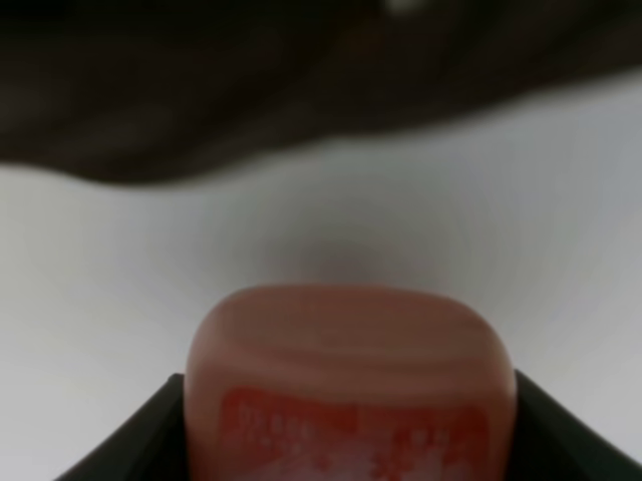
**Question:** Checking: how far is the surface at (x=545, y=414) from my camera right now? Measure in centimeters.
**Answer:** 9.8 centimeters

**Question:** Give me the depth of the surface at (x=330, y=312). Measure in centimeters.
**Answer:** 10.5 centimeters

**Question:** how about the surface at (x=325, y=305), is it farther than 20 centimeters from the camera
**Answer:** no

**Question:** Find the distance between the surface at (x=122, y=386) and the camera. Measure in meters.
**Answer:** 0.148 meters

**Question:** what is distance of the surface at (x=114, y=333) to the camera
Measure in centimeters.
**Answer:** 14.3 centimeters

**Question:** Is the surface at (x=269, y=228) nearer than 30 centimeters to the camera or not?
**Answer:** yes

